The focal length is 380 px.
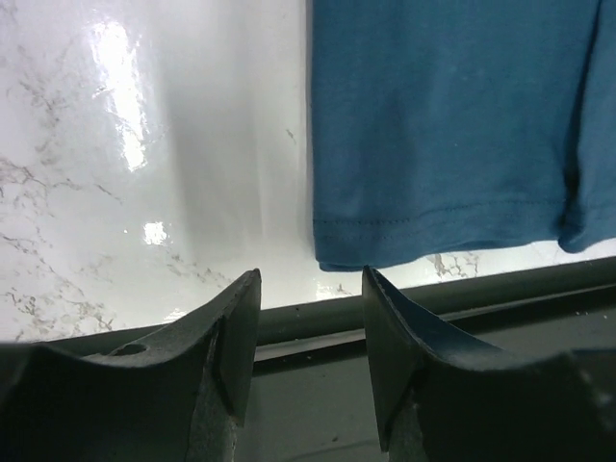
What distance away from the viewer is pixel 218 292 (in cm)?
16.5

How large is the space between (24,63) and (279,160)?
3.35 inches

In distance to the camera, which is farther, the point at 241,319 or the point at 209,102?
the point at 209,102

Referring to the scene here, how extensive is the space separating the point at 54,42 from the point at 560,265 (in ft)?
0.839

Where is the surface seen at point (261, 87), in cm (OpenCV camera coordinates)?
(-1.9, -5.2, 13.4)

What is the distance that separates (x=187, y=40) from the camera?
0.122m

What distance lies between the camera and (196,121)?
0.133 metres

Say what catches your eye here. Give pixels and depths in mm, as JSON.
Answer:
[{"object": "dark rail", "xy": [462, 299], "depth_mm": 208}]

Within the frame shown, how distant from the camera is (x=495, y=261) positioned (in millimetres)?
200

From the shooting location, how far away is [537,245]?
0.202 metres

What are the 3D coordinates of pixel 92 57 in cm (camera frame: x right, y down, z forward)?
(-6.9, -5.5, 11.7)

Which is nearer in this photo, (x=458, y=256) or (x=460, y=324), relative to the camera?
(x=458, y=256)

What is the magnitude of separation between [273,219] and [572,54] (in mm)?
138

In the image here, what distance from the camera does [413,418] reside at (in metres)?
0.075

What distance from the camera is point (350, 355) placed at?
20.2 cm

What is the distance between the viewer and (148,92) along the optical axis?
0.412 feet

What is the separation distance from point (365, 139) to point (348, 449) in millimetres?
189
